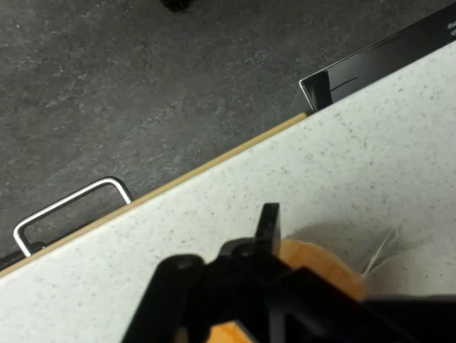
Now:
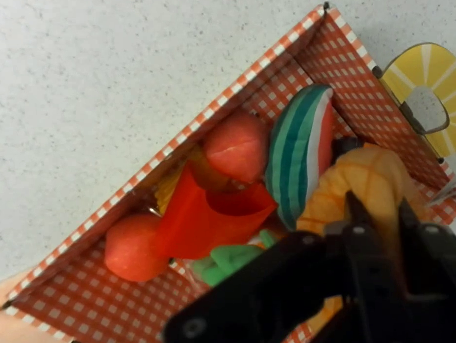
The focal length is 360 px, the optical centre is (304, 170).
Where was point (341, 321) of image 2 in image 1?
on the gripper
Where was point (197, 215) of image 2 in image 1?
out of view
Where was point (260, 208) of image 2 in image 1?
out of view
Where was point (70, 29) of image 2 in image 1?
[395, 153]
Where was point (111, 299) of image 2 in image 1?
out of view
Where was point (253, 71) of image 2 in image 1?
out of view
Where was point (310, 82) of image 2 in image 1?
out of view
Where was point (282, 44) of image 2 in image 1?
out of view
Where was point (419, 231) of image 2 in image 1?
on the gripper
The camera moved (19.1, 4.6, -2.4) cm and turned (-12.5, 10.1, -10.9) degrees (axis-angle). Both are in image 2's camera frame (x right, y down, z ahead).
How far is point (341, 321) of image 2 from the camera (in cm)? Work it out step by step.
Match in image 1: it moves with the camera, so can't triangulate
Depth ≈ 8.9 cm
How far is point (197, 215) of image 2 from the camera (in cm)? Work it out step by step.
Match in image 1: out of view, so can't triangulate
Depth ≈ 25.3 cm
